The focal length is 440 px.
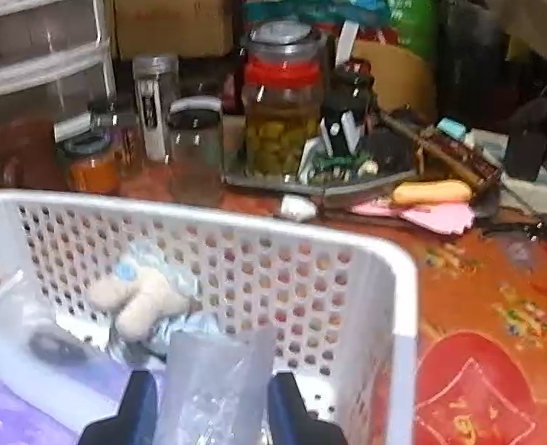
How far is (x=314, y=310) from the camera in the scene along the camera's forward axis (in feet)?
0.89

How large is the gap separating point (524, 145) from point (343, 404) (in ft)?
1.38

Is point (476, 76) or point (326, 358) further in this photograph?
point (476, 76)

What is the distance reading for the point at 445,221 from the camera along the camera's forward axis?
0.46 metres

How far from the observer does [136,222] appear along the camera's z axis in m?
0.28

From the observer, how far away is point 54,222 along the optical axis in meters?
0.29

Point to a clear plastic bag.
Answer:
[212, 410]

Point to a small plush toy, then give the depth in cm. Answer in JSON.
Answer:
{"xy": [144, 297], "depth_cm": 24.6}

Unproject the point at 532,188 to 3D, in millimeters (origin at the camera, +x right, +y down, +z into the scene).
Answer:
(340, -52, 509)

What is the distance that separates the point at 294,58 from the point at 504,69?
2.210ft

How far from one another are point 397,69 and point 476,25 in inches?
10.29

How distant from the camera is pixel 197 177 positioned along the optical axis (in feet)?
1.64

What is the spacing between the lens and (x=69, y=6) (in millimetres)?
481

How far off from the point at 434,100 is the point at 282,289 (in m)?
0.73

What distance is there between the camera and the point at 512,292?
0.39 m

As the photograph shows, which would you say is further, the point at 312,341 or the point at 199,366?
the point at 312,341

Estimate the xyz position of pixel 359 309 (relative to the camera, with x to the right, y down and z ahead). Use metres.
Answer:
(0.051, 0.050, 0.254)

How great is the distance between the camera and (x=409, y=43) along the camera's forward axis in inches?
34.54

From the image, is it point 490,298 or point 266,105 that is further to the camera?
point 266,105
